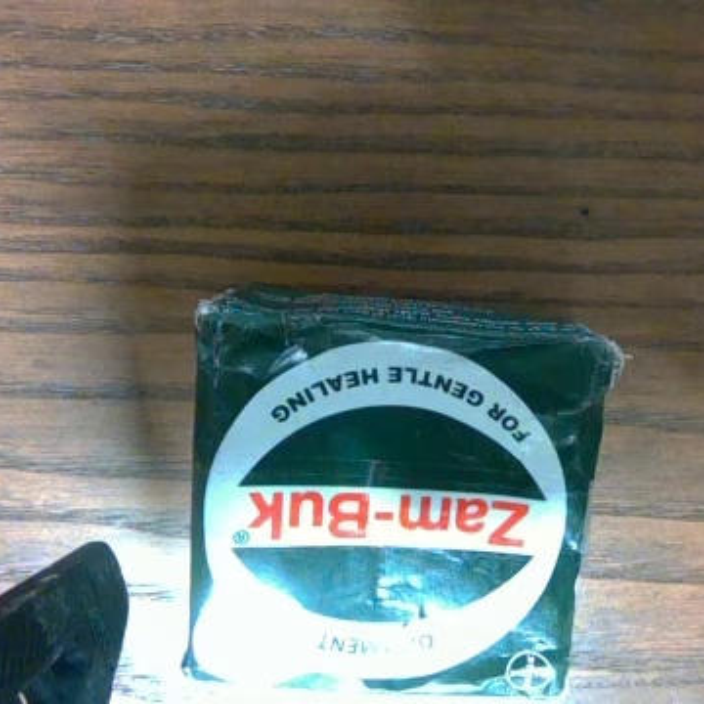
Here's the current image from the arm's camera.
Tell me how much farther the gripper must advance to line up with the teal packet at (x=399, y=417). Roughly 0.4in ahead of the tips.
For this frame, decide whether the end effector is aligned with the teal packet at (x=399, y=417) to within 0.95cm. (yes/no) no
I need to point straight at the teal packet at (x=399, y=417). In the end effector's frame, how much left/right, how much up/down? Move 0.2in left and 0.9in up.
